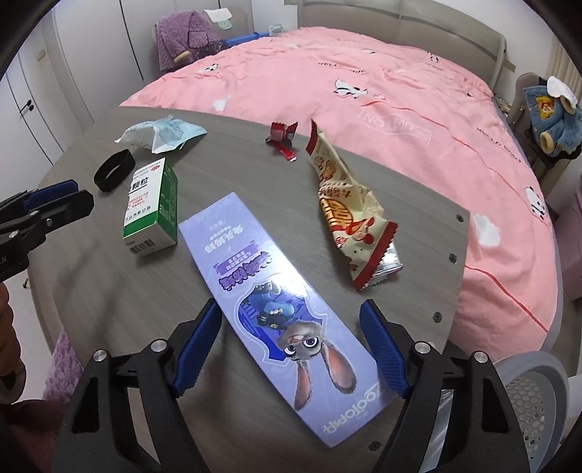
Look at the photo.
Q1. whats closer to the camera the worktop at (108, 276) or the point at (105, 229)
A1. the worktop at (108, 276)

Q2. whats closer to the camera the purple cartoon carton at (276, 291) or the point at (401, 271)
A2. the purple cartoon carton at (276, 291)

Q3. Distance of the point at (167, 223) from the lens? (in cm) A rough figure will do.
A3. 15 centimeters

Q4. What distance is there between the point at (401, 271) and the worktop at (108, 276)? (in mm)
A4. 234 millimeters

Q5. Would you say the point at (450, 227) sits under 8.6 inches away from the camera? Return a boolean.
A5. true

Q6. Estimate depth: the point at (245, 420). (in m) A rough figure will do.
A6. 0.10 meters

